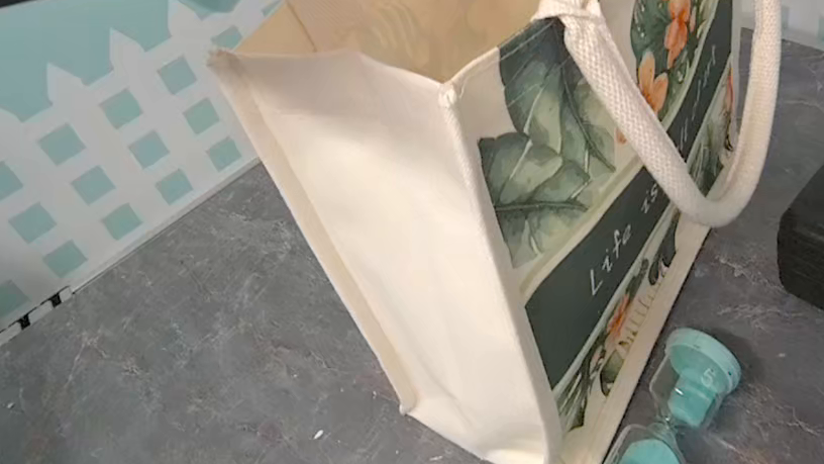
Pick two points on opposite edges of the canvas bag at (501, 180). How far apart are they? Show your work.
Physical size: about 26.9 cm
Edge pixels: (330, 279), (779, 22)
Size in pixels = sqrt((779 - 330)^2 + (279 - 22)^2) = 517 px
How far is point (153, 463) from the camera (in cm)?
46.3
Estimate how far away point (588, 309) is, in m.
0.337
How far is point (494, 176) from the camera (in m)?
0.258
